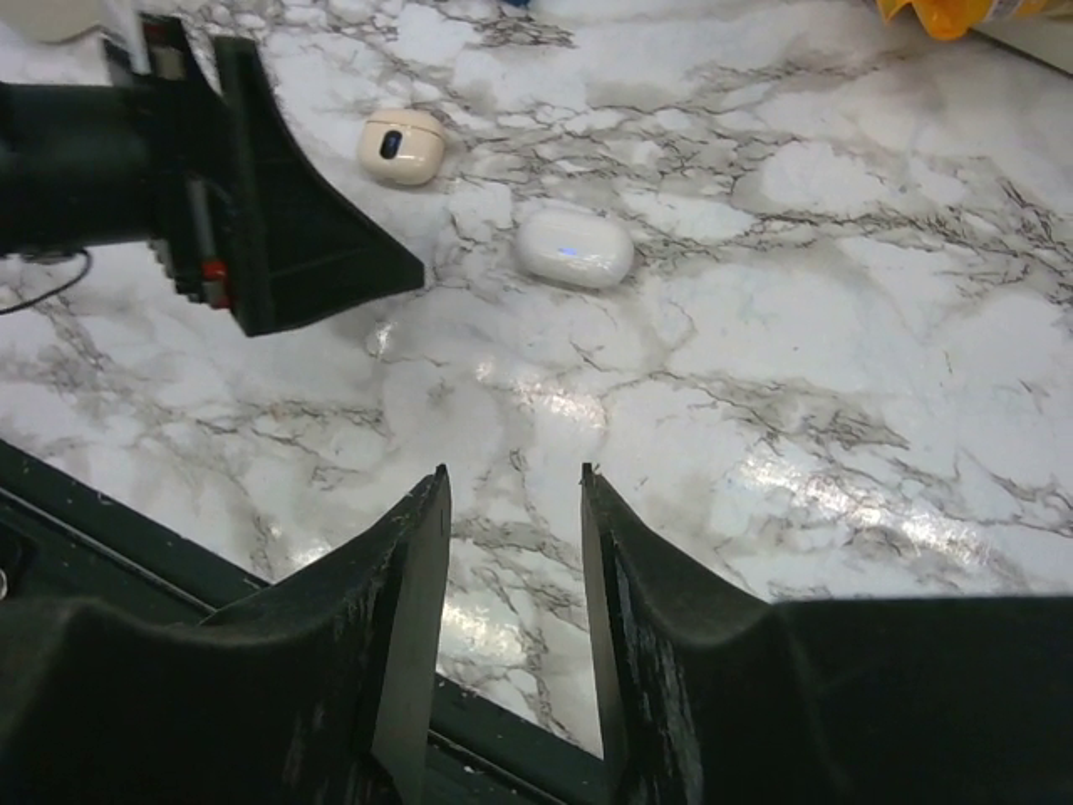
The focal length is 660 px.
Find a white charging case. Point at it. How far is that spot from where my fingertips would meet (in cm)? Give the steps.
Where the fingertips would meet: pixel (514, 493), depth ≈ 14.9 cm
White charging case: pixel (582, 250), depth ≈ 37.2 cm
Ahead = object depth − fingertip depth = 37.2 − 14.9 = 22.3 cm
Right of the fingertips ≈ 3.0 cm
Down from the fingertips ≈ -10.7 cm
Distance = √(ahead² + right² + down²) = √(22.3² + 3.0² + (-10.7)²) = 24.9 cm
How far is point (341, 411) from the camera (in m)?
0.396
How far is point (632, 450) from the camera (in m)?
0.359
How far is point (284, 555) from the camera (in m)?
0.386
